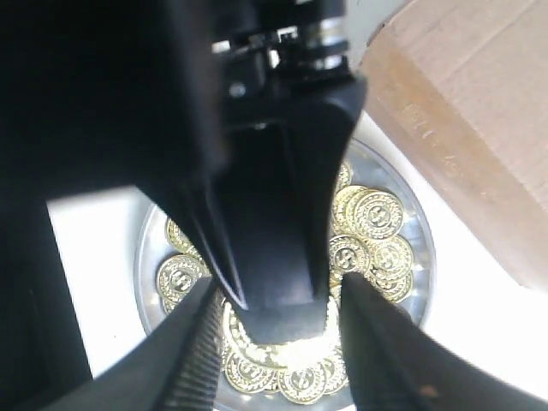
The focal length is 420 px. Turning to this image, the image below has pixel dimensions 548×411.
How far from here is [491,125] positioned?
0.199 metres

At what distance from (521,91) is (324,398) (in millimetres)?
224

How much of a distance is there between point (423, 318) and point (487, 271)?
0.058m

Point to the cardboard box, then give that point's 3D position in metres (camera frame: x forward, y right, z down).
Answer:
(462, 110), at (0.199, 0.089, -0.037)

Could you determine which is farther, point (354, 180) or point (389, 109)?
point (354, 180)

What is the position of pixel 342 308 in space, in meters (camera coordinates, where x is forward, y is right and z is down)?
(0.108, 0.018, 0.031)

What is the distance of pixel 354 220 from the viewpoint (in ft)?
0.970

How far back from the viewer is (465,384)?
0.216 feet

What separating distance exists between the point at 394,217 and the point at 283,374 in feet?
0.430

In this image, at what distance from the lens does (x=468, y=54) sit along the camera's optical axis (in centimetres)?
19.9

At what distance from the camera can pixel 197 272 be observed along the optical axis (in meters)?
0.292

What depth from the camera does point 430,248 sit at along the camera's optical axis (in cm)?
29.2

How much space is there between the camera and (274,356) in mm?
288

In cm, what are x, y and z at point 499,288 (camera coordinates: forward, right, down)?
(30.2, 16.1, 7.0)

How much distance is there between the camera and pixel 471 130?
0.201 meters

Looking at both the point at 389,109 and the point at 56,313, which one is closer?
the point at 389,109

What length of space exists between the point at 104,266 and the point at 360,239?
182 millimetres

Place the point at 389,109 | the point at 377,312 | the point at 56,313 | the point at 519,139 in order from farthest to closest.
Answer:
1. the point at 56,313
2. the point at 389,109
3. the point at 519,139
4. the point at 377,312

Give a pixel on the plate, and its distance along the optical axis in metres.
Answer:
(425, 248), 0.293 metres
